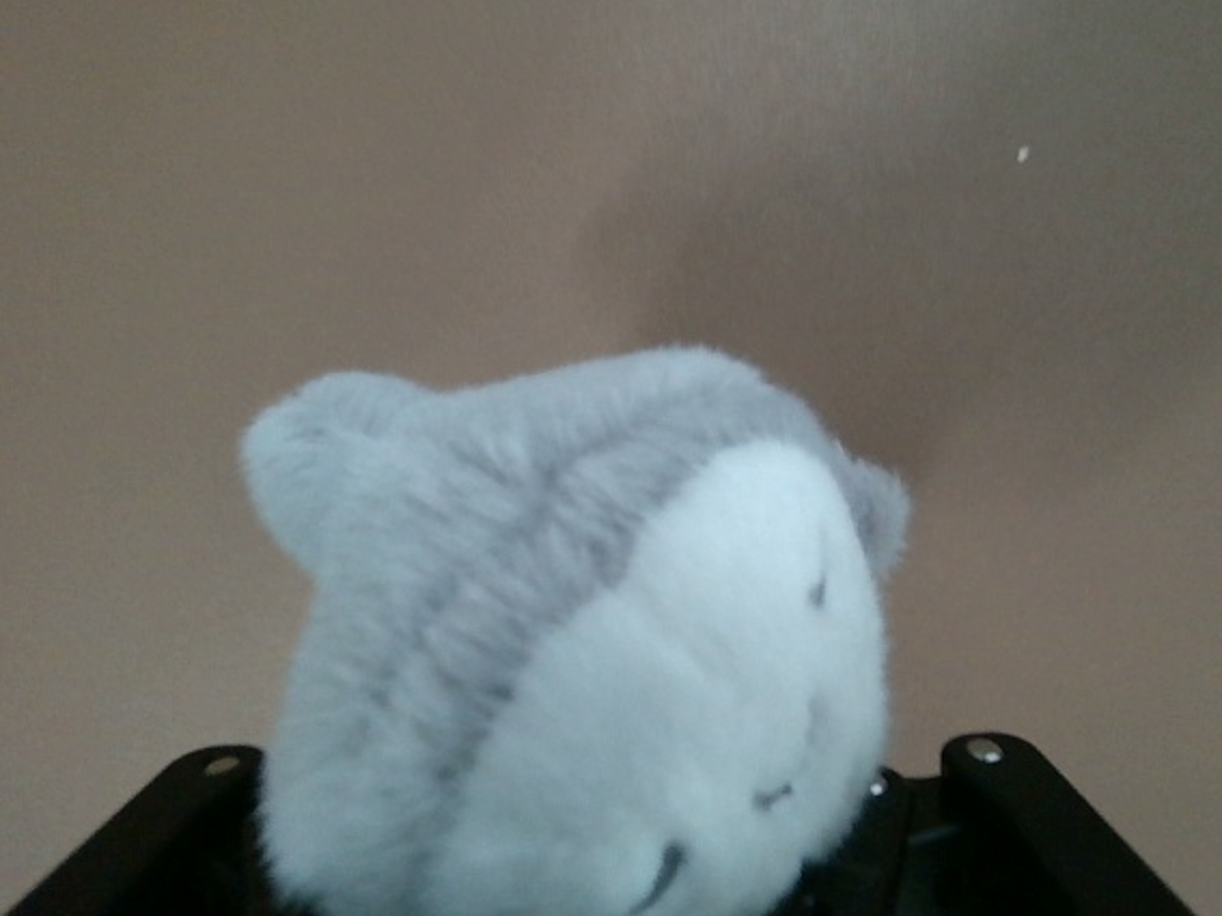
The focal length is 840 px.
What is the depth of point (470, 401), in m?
0.103
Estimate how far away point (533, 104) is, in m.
0.206
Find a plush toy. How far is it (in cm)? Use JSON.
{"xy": [587, 690], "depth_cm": 8.3}
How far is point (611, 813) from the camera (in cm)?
8.1
